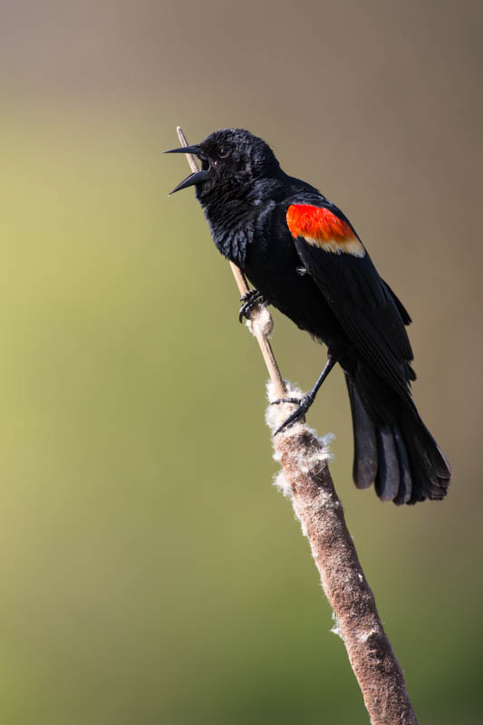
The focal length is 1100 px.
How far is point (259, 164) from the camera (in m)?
0.539
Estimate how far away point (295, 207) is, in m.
0.524
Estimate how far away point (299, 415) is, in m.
0.489
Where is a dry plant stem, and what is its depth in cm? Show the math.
Location: (257, 314)
Edges: (178, 126), (284, 395)
Size in pixels = sqrt((284 - 178)**2 + (395 - 126)**2) = 289 px
Real size ~ 13.8 cm
Distance = focal length * real size / size in pixels = 1100 * 13.8 / 289 = 52.5 cm
